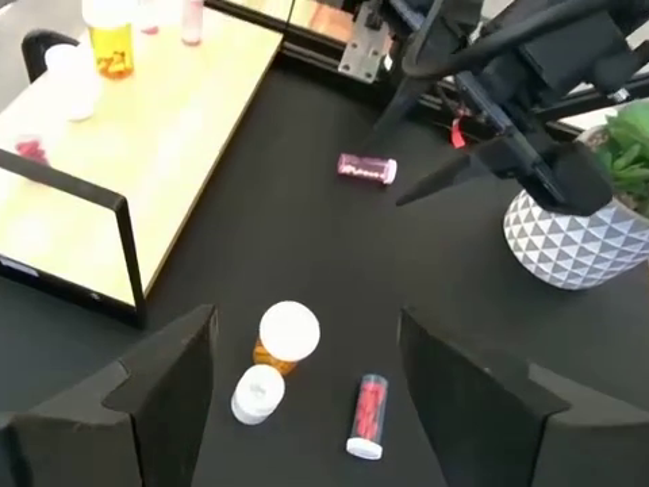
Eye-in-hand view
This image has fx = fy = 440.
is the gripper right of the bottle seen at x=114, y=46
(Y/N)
Y
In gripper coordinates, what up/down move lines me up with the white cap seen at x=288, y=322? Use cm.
For the arm to point straight at the white cap seen at x=288, y=322, its up/down shift in the tool frame is 11.1 centimetres down.
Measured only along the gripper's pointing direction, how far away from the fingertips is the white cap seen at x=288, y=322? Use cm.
To be level with the white cap seen at x=288, y=322, the gripper must still advance 19.6 centimetres.
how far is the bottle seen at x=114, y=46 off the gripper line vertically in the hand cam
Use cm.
Aligning the fingers with the bottle seen at x=114, y=46, as seen in the wrist camera, takes a vertical move of 9.5 centimetres up.
